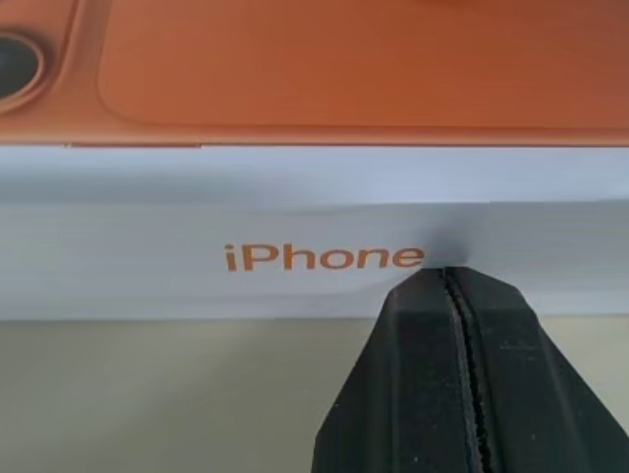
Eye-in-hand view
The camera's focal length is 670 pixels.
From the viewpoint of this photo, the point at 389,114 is 89 mm away.
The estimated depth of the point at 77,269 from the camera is 101 mm.
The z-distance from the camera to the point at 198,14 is 98 mm.
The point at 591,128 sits 89 mm from the camera.
